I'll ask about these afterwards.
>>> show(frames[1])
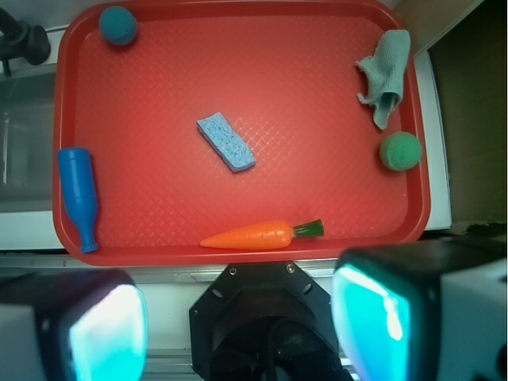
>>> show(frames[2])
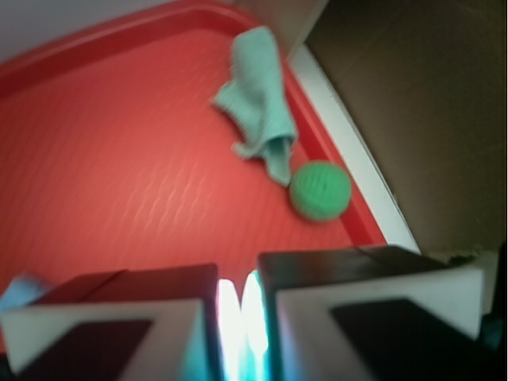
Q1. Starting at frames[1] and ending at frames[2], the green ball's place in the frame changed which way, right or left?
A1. left

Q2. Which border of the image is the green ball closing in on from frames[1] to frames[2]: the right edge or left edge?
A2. left edge

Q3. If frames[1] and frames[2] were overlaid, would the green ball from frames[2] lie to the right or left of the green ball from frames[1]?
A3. left

